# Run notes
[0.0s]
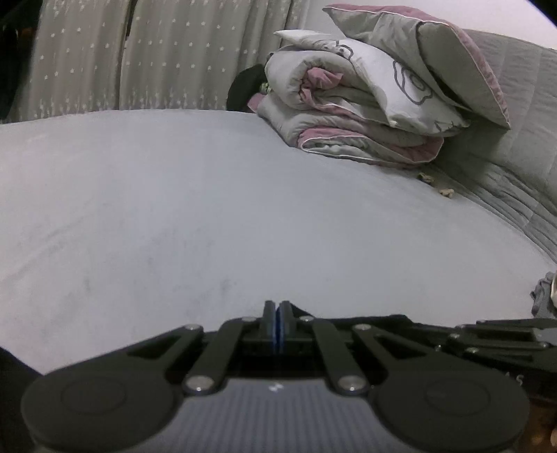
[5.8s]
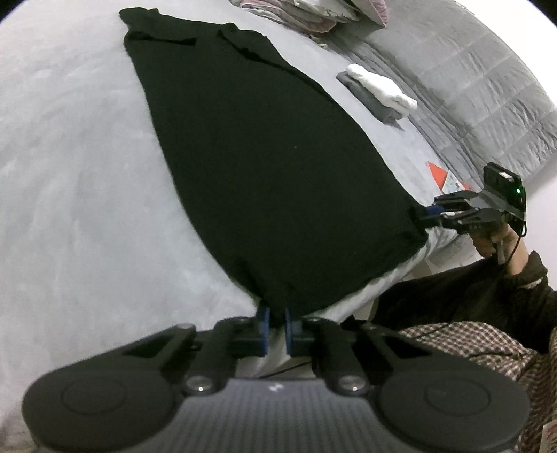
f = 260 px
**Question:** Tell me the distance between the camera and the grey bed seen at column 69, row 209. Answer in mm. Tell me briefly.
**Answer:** That's 114 mm.

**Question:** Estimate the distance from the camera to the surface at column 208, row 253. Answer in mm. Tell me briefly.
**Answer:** That's 155 mm.

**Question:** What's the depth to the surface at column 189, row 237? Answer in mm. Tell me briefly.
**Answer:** 152 mm from the camera.

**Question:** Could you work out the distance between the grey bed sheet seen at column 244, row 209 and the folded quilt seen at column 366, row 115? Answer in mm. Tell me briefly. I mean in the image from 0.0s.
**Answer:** About 498 mm.

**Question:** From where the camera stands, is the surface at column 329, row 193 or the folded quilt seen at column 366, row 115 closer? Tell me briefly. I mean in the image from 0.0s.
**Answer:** I'd say the surface at column 329, row 193.

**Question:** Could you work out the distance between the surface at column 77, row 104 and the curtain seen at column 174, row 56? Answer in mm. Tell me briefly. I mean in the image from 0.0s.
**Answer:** Just about 815 mm.

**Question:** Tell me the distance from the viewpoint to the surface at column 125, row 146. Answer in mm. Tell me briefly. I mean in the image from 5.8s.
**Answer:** It's 156 mm away.

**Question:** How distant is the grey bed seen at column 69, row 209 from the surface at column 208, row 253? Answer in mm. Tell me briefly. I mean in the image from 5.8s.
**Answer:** ~92 mm

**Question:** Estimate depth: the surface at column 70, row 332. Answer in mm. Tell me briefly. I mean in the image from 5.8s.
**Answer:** Roughly 89 mm from the viewpoint.

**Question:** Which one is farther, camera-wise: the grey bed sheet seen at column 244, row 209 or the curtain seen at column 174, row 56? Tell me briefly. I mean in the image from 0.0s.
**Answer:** The curtain is further.

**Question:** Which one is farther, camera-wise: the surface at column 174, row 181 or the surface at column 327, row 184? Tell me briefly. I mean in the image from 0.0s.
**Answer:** The surface at column 327, row 184, by depth.

